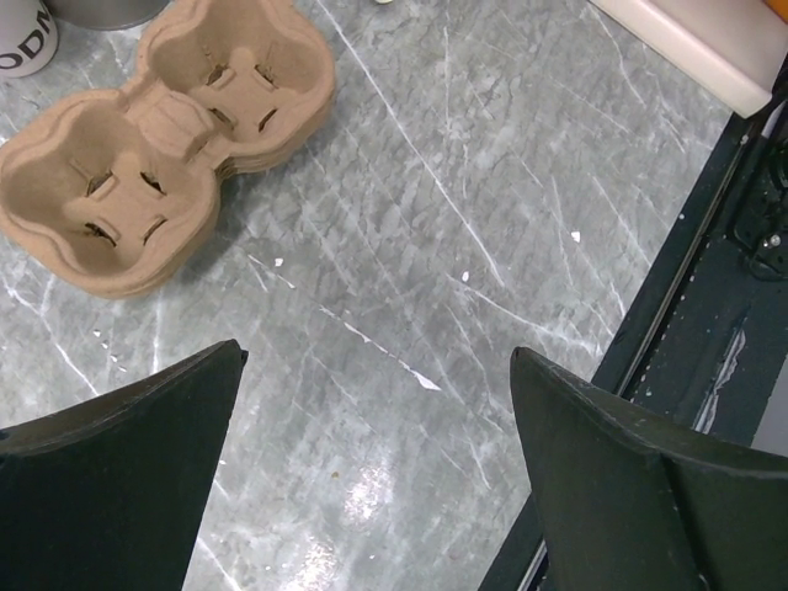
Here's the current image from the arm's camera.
**How far does the cup at [28, 33] lie from the point of view of this shot? No need to be exact.**
About 0.30 m.

**How far do the fingertips need to slide left or right to match up with the cup at [28, 33]? No need to be exact.**
Left: 0.23 m.

